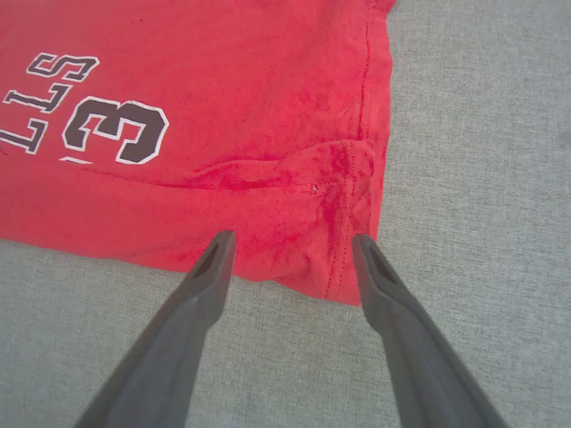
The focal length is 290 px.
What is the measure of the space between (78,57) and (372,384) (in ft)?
1.032

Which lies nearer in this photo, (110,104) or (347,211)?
(347,211)

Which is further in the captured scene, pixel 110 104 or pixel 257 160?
pixel 110 104

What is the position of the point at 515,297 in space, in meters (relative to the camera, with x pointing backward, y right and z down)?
(-0.147, 0.116, 0.042)

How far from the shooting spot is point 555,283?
145mm

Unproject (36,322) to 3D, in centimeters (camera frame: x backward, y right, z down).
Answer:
(-19.0, -16.7, 7.3)

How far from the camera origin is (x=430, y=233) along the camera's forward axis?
0.520ft

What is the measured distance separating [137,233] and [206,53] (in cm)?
13.8

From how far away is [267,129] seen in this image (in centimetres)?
18.1

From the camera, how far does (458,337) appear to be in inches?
5.81

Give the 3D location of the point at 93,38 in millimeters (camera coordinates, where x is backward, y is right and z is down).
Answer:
(-236, -160, -146)

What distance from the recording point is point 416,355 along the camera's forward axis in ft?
0.213

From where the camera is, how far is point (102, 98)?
215mm

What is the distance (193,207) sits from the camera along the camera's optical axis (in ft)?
0.563

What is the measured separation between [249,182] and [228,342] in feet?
0.301

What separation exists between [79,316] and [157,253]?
0.229 ft

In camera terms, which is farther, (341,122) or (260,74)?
(260,74)

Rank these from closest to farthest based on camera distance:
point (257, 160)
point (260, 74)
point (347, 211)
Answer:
point (347, 211)
point (257, 160)
point (260, 74)

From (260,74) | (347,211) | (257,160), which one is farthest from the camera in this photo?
(260,74)

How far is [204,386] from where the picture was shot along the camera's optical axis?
16.6 centimetres

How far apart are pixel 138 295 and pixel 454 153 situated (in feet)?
0.676

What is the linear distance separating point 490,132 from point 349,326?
13.6 centimetres

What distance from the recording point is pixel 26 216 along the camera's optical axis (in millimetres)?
196
